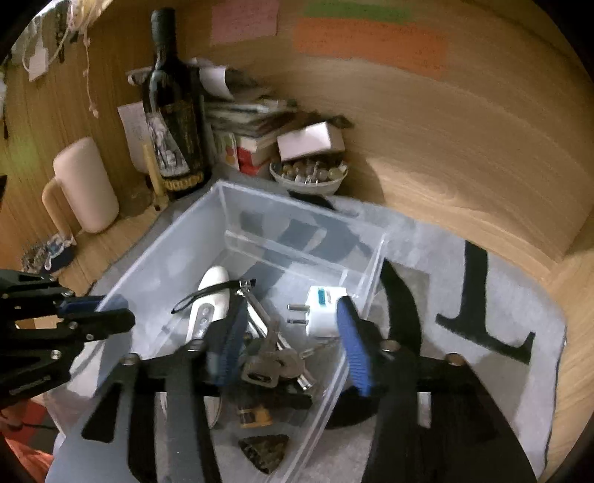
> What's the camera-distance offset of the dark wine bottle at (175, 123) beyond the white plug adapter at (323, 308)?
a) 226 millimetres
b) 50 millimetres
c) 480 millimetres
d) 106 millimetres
b
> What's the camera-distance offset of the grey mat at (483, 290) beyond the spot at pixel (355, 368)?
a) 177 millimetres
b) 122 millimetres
b
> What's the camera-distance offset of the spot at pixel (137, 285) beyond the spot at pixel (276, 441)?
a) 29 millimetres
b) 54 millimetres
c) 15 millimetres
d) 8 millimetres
a
